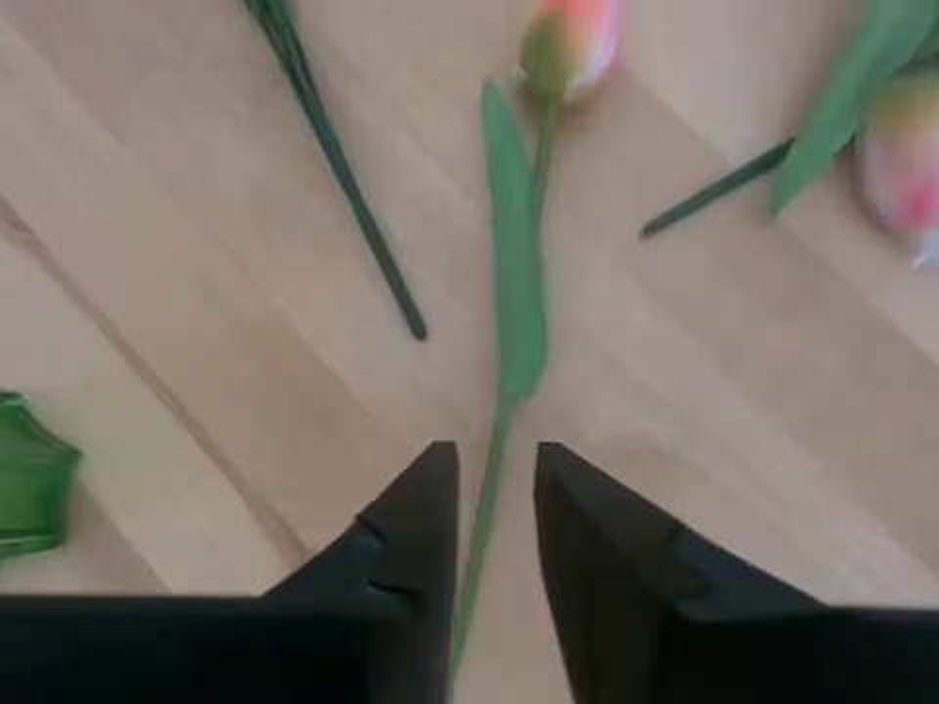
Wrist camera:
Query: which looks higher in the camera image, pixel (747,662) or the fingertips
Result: the fingertips
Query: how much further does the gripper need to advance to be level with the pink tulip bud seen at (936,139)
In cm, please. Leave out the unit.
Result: 8.5
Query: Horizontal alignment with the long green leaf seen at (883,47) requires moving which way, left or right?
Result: right
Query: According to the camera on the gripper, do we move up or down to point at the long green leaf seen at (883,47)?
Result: up
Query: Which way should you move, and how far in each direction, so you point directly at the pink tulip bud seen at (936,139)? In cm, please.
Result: right: 12.4, up: 5.1
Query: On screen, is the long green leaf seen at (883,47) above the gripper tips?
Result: yes
